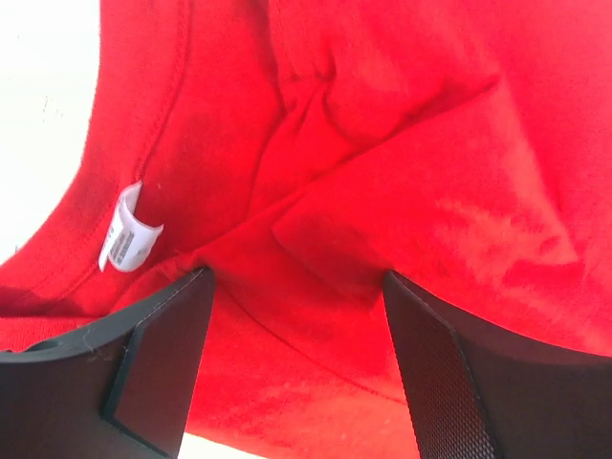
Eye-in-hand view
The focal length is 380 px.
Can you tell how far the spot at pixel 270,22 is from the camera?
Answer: approx. 113 millimeters
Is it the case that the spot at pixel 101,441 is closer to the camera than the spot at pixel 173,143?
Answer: yes
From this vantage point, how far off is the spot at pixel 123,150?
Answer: approx. 129 millimeters
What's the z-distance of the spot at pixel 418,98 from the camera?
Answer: approx. 120 millimeters
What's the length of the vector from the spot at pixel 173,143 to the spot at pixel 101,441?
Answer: approx. 91 millimeters
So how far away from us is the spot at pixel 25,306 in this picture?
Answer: approx. 157 millimeters
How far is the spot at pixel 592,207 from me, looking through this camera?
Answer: approx. 134 millimeters
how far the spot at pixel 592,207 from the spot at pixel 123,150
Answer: approx. 168 millimeters
